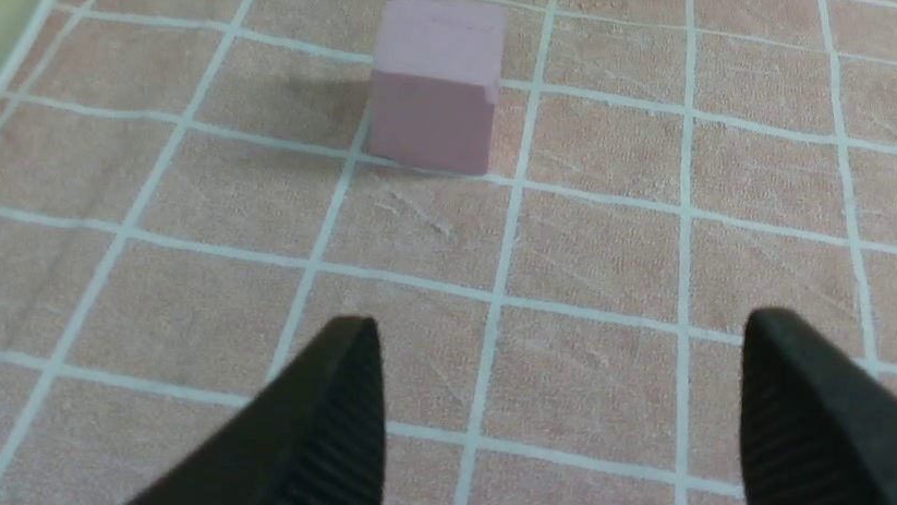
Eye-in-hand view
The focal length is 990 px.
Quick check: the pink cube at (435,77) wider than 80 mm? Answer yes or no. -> No
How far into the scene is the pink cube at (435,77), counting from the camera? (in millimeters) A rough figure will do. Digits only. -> 259
